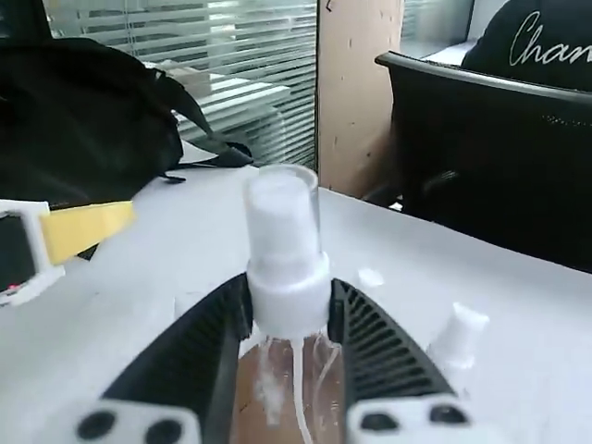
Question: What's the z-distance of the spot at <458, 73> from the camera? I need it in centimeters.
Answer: ~46.4 centimeters.

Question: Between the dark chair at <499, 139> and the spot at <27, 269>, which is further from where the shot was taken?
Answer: The dark chair at <499, 139>.

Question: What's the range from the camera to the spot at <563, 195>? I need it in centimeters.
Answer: ~49.0 centimeters.

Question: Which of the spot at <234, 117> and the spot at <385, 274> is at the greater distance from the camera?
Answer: The spot at <234, 117>.

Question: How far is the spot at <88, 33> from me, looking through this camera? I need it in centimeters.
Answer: ~67.8 centimeters.

